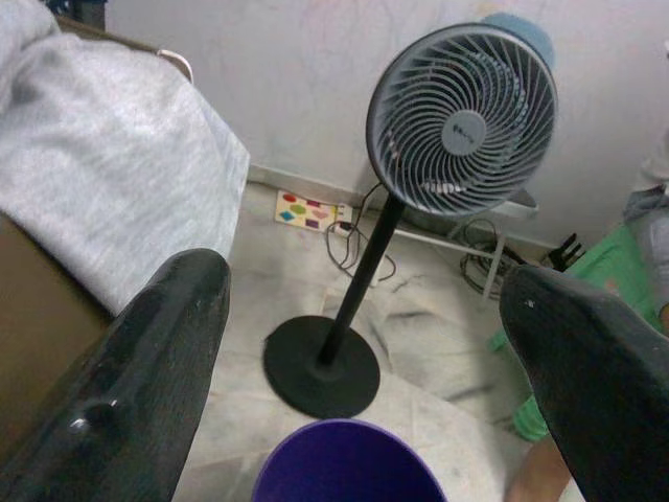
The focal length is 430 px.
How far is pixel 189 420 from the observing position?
0.08 metres

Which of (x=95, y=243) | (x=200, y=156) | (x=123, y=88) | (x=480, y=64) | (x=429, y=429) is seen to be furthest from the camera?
(x=429, y=429)

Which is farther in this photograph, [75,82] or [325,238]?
[325,238]

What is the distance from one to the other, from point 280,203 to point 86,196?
4.262ft

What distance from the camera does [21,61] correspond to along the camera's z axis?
18.9 centimetres

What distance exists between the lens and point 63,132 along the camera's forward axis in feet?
0.62

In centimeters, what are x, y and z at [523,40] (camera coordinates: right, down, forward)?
(24.1, -27.6, 54.2)

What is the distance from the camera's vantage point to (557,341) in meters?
0.08

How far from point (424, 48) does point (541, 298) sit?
0.52m

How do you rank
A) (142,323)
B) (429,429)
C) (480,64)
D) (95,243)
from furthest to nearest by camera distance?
(429,429) → (480,64) → (95,243) → (142,323)

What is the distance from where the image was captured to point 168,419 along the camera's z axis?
6.8cm

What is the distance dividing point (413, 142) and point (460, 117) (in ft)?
0.23

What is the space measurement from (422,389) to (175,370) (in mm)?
1091

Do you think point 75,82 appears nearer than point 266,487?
Yes

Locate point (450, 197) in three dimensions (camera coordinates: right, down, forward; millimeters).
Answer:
(166, -83, 620)

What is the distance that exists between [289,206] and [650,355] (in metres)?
1.45

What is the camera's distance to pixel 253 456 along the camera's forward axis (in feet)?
2.72

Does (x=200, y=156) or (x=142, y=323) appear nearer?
(x=142, y=323)

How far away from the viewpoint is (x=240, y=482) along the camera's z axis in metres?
0.79

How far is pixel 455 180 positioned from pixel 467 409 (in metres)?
0.71

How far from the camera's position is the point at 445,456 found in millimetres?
957

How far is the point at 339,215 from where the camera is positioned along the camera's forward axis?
1.53m

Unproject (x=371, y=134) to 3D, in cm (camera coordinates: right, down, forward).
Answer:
(4.8, -16.5, 58.3)
